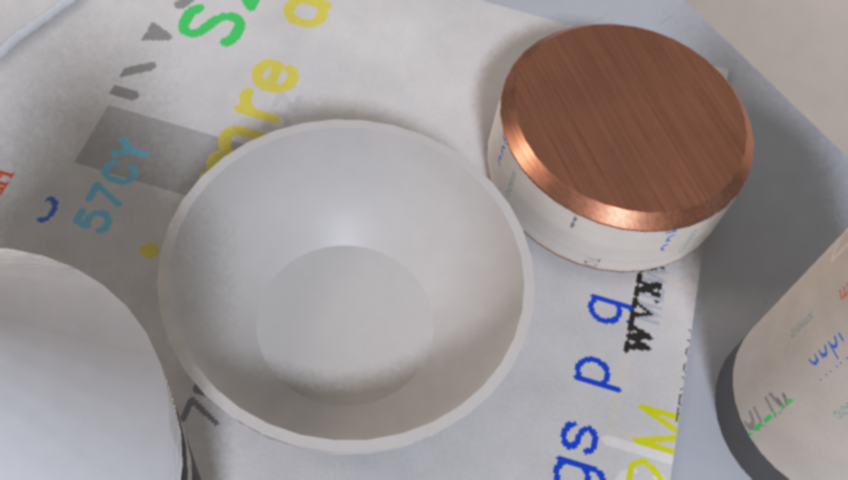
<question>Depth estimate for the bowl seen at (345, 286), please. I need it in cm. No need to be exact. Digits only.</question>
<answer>30</answer>
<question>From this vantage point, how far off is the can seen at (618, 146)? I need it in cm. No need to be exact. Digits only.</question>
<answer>30</answer>
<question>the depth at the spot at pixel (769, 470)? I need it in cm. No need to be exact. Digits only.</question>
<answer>28</answer>
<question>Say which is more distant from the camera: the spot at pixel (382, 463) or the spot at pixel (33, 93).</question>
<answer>spot at pixel (33, 93)</answer>
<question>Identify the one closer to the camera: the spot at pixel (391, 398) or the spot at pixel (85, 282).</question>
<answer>spot at pixel (85, 282)</answer>
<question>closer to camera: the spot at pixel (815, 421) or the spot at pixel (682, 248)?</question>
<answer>spot at pixel (815, 421)</answer>
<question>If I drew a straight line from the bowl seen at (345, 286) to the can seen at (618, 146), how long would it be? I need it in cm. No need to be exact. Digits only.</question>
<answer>10</answer>
